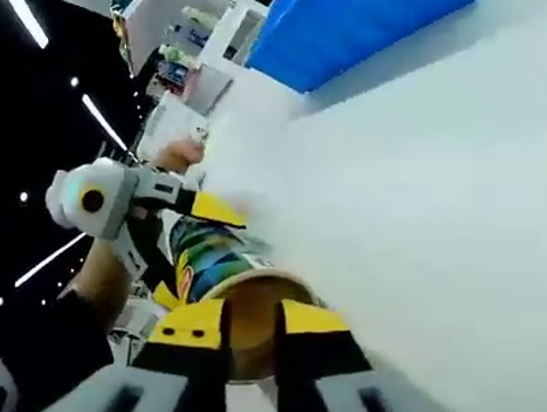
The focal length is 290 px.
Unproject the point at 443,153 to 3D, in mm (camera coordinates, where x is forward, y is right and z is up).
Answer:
(114, 78, 21)

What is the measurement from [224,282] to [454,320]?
9.9 cm

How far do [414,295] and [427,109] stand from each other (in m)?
0.092

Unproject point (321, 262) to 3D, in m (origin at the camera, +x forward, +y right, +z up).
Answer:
(0.170, 0.029, -0.034)

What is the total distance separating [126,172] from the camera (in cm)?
24.4

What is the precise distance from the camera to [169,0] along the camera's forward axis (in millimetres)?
1030

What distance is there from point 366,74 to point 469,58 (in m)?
0.097

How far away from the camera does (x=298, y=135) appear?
273 millimetres

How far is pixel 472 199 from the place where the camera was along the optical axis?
9.4 cm

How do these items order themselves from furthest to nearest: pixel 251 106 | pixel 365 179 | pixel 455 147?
pixel 251 106
pixel 365 179
pixel 455 147

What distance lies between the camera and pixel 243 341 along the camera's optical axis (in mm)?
145

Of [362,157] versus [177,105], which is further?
[177,105]

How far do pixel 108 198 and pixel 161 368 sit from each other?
212mm

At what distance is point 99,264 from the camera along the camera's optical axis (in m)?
0.356

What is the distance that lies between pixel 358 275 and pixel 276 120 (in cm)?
26.1

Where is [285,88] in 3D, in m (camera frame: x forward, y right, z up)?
(0.370, 0.019, 0.158)

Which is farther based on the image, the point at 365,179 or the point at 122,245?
the point at 122,245

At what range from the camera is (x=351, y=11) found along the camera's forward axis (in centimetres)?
15.1

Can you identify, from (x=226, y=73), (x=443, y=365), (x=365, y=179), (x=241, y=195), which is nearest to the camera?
(x=443, y=365)

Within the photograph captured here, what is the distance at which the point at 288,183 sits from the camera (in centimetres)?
25.2

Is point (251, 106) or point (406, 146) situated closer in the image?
point (406, 146)

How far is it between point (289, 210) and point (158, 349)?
0.550 feet

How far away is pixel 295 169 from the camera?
251mm
